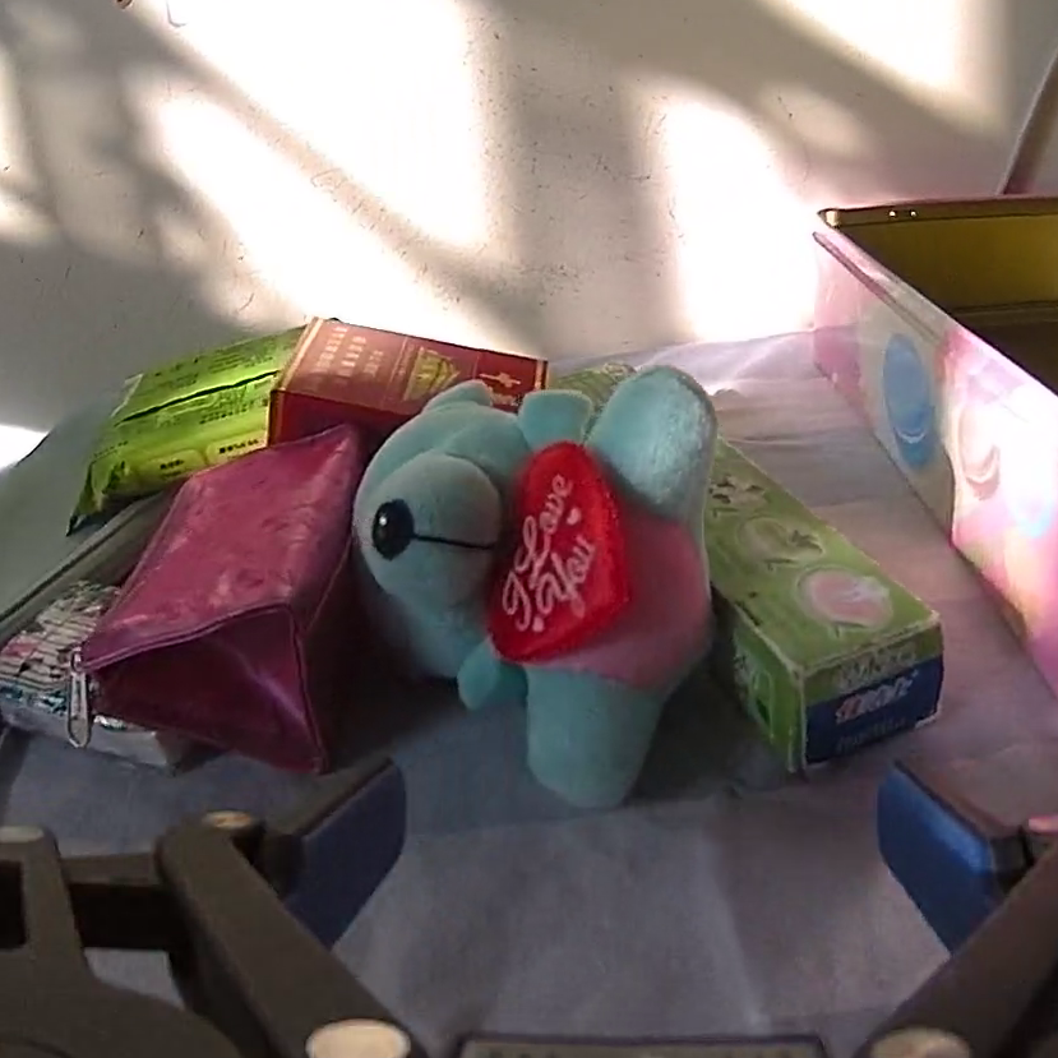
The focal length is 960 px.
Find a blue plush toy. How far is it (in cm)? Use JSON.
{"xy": [532, 563], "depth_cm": 21.1}
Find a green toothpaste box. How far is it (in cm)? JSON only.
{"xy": [819, 611], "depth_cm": 21.7}
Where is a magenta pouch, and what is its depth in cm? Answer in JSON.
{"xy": [229, 611], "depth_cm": 20.8}
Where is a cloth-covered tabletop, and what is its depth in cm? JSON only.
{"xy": [532, 881], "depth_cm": 19.9}
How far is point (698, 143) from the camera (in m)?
0.431
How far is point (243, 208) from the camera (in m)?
0.422
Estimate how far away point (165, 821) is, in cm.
22.0
